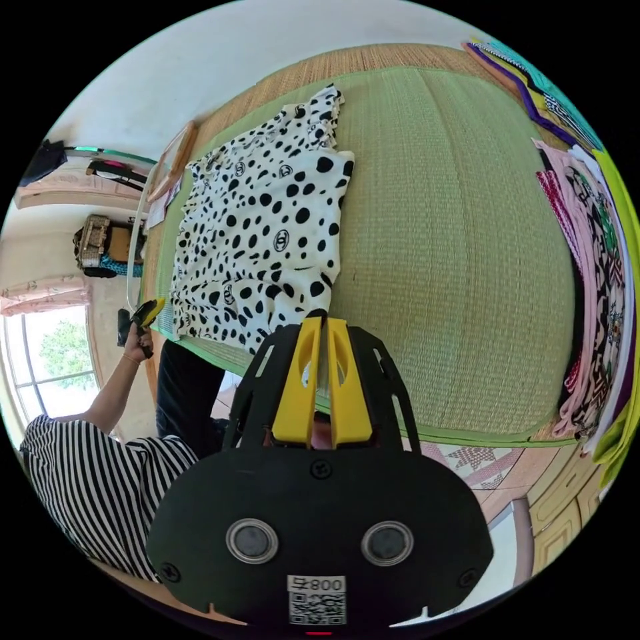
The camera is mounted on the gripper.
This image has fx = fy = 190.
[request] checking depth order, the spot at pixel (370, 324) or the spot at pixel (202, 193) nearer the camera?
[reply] spot at pixel (370, 324)
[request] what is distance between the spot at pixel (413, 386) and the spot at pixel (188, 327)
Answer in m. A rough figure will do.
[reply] 0.48
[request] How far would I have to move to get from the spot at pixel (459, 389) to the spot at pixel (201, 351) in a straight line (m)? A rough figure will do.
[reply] 0.48
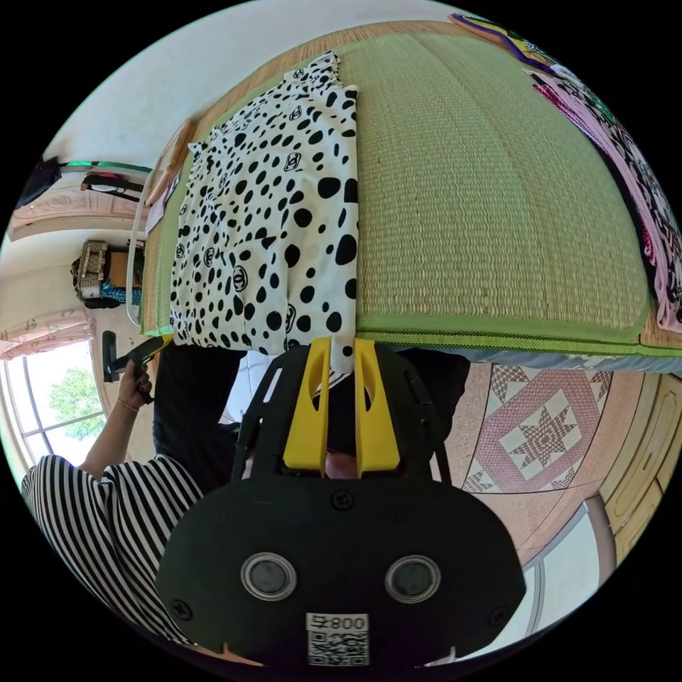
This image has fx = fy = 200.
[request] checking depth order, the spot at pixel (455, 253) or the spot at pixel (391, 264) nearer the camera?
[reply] spot at pixel (455, 253)
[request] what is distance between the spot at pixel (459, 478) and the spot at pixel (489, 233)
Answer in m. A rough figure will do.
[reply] 0.88
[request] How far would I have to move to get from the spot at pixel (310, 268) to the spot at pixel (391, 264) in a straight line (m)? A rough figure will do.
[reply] 0.08
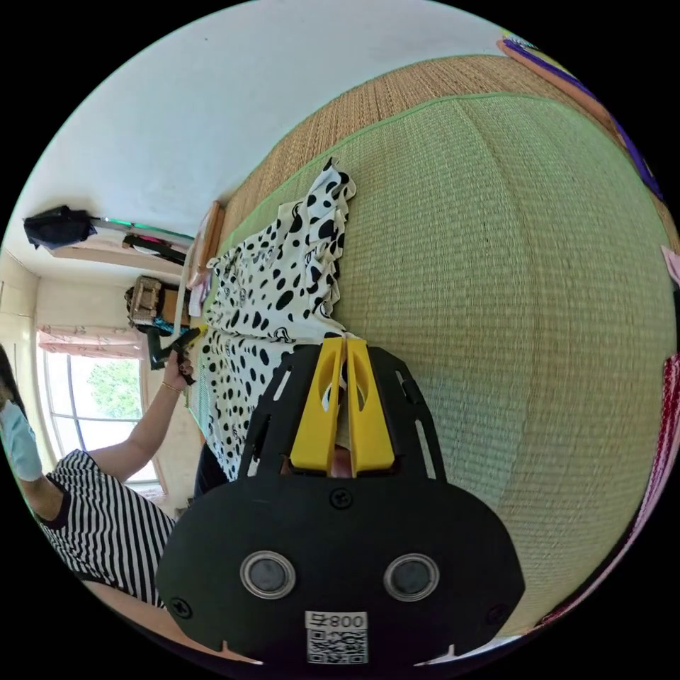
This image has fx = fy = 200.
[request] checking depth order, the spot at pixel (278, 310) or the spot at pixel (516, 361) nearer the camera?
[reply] spot at pixel (516, 361)
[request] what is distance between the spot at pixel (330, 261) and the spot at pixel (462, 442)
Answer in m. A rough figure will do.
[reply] 0.21
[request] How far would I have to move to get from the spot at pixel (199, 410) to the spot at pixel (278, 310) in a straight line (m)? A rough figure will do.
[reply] 0.65
